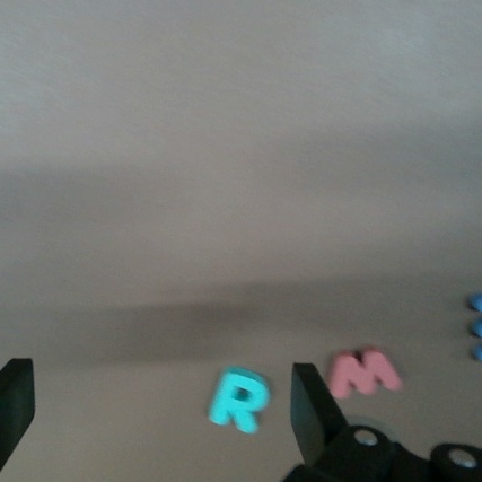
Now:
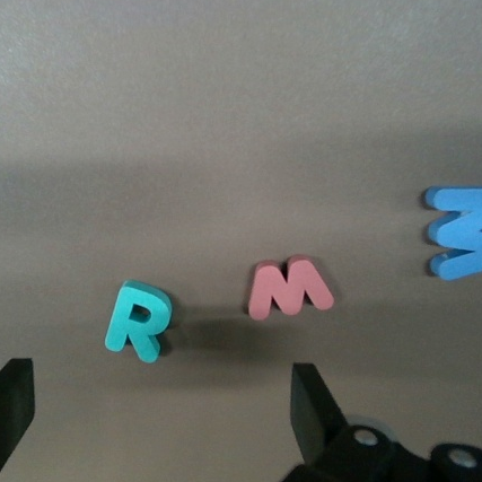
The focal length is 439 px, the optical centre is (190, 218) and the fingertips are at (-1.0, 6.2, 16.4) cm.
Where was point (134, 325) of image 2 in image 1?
[237, 403]
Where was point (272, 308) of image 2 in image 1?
[348, 387]
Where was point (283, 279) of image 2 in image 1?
[359, 366]
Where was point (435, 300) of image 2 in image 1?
[480, 380]
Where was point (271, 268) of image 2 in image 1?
[349, 357]
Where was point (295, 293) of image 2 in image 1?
[369, 377]
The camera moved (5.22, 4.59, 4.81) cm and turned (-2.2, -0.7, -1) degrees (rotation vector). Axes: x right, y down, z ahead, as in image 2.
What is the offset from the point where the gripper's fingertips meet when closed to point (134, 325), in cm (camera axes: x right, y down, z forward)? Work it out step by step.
Match in image 1: (237, 403)
Lens distortion: small
Without the rotation = (237, 403) rotated by (2.2, 0.7, 1) degrees = (239, 385)
Shift in x = 239 - 134 = 105 px
Pixels from centre = 239 - 190 = 49 px
Depth = (focal length · move right - pixels from centre · move ahead) / shift = (439 · 5.22 - 49 · 4.81) / 105 = (2291.58 - 235.69) / 105 = 2055.89 / 105 = 19.6 cm
Right of the camera = (x - centre x) · depth / focal length = (134 - 190) · 19.6 / 439 = -2.5 cm
Down from the camera = (y - centre y) · depth / focal length = (325 - 218) · 19.6 / 439 = 4.8 cm
Offset = (right, down, depth) - fingertips = (-2.5, 4.8, 19.6) - (-1.0, 6.2, 16.4) = (-1.5, -1.4, 3.2) cm
If I closed now, would that point be between the fingertips? no
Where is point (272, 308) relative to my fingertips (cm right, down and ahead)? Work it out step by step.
Match in image 1: (348, 387)
Lens distortion: small
Without the rotation = (348, 387) rotated by (2.2, 0.7, 1) degrees = (349, 371)
Shift in x = 349 - 272 = 77 px
Pixels from centre = 349 - 190 = 159 px
Depth = (focal length · move right - pixels from centre · move ahead) / shift = (439 · 5.22 - 159 · 4.81) / 77 = (2291.58 - 764.79) / 77 = 1526.79 / 77 = 19.8 cm
Right of the camera = (x - centre x) · depth / focal length = (272 - 190) · 19.8 / 439 = 3.7 cm
Down from the camera = (y - centre y) · depth / focal length = (308 - 218) · 19.8 / 439 = 4.1 cm
Offset = (right, down, depth) - fingertips = (3.7, 4.1, 19.8) - (-1.0, 6.2, 16.4) = (4.7, -2.1, 3.4) cm
If I closed now, would that point be between the fingertips? no
